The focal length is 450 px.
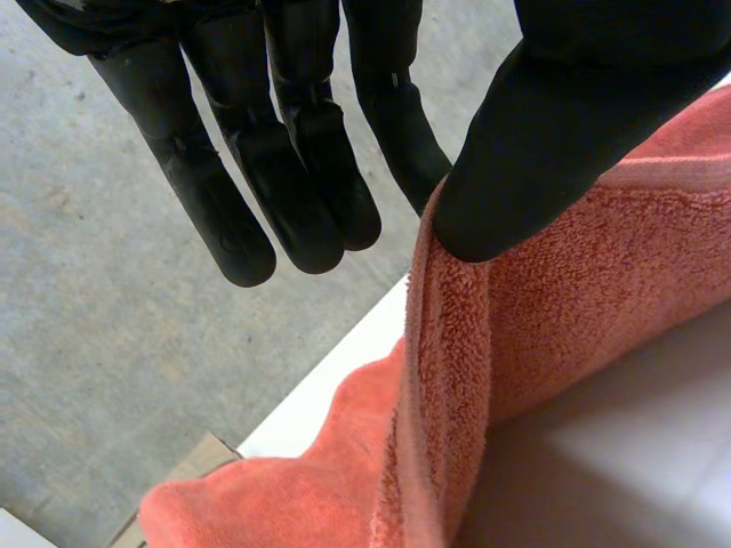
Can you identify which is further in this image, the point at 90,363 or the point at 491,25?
the point at 491,25

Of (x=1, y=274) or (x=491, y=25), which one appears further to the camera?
(x=491, y=25)

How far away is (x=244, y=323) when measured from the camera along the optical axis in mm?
654

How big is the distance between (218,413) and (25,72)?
51.7 cm

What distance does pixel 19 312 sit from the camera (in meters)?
0.574

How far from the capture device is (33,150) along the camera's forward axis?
0.574 metres

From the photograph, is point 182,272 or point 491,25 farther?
point 491,25

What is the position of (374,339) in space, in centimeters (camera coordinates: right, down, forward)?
(1.0, 8.0, 57.9)

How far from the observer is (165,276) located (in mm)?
622

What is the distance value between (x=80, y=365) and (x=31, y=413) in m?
0.083

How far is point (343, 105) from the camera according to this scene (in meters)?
0.690

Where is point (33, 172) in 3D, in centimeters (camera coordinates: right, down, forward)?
(-43.1, -13.6, 57.4)

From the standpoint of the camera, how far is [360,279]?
0.703 meters

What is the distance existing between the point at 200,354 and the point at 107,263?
0.574ft

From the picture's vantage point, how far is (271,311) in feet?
2.181

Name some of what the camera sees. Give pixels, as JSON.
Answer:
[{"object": "raised towel hem", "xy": [457, 344]}]

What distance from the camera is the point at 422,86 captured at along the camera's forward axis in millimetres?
725

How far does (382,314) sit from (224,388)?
0.253 metres
